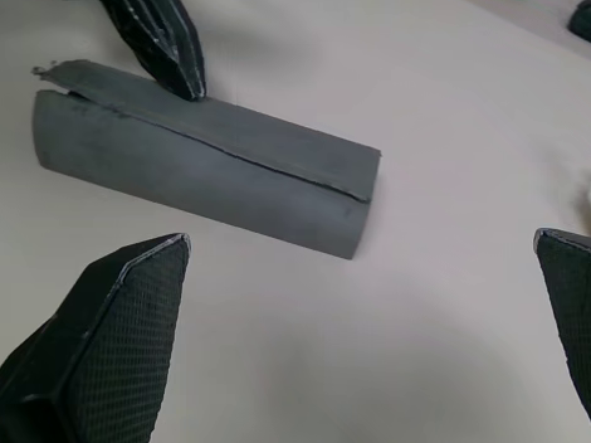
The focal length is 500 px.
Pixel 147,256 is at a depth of 8.3 centimeters.
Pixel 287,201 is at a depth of 22.1 centimeters.
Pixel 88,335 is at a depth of 6.3 centimeters.
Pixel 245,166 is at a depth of 22.0 centimeters.
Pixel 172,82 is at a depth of 24.5 centimeters.
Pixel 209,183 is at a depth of 22.4 centimeters.
